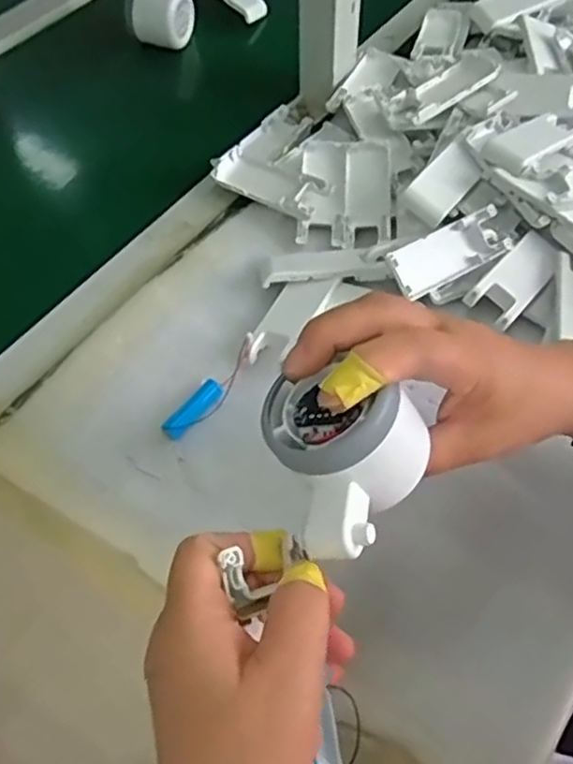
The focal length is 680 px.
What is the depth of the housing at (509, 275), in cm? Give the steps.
Edge pixels: (541, 236), (470, 307)
Real span ~ 7.9 cm
Apparent span = sqrt((541 - 470)**2 + (307 - 236)**2) = 100 px
Depth = focal length * real span / apparent span = 680 * 7.9 / 100 = 53.7 cm
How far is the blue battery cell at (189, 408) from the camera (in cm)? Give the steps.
Edge pixels: (220, 383), (168, 437)
Real span ~ 5.4 cm
Apparent span = sqrt((220 - 168)**2 + (437 - 383)**2) = 75 px
Depth = focal length * real span / apparent span = 680 * 5.4 / 75 = 49.0 cm
